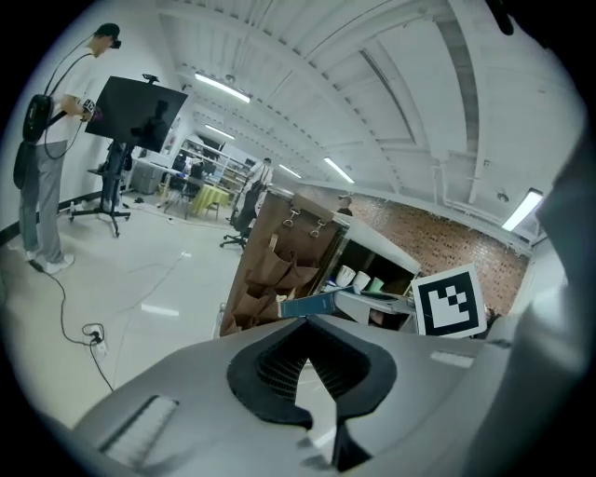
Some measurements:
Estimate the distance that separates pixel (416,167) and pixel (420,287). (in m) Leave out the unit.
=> 3.110
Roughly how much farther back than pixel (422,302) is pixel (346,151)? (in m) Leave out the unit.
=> 2.714
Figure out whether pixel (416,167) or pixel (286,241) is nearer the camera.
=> pixel (286,241)
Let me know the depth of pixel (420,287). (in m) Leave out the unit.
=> 0.110
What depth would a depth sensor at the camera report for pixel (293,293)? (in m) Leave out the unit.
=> 0.517
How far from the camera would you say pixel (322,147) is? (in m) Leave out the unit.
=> 3.268
